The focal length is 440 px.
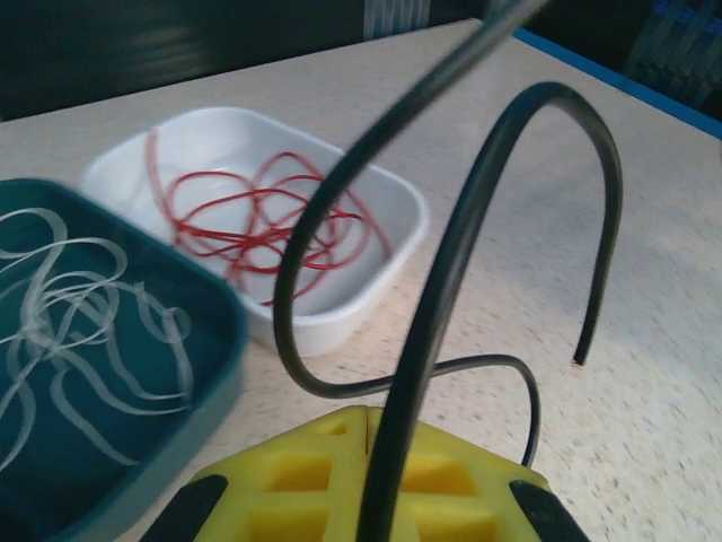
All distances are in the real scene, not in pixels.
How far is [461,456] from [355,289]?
10.98 inches

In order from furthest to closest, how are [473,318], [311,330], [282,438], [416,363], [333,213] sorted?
1. [333,213]
2. [473,318]
3. [311,330]
4. [282,438]
5. [416,363]

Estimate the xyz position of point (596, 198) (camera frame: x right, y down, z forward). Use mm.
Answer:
(244, -75, 452)

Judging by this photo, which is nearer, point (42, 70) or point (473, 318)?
point (473, 318)

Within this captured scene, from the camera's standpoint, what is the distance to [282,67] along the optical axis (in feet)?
1.964

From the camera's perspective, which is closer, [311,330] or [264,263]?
[311,330]

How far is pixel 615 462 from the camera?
0.274 m

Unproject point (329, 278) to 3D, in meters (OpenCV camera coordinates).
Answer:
(-0.025, 0.006, 0.352)

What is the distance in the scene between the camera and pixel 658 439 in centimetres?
28.5

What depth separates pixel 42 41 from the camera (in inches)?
17.81

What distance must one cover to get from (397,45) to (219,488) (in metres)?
0.722

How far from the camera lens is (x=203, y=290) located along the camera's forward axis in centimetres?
27.2

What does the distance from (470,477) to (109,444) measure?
0.262m

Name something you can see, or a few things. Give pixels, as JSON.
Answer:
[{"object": "black cable", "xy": [451, 260]}]

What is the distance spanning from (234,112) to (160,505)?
0.315m

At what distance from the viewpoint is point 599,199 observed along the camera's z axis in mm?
450

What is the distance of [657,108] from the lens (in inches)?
23.85

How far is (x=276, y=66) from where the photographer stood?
60.0 cm
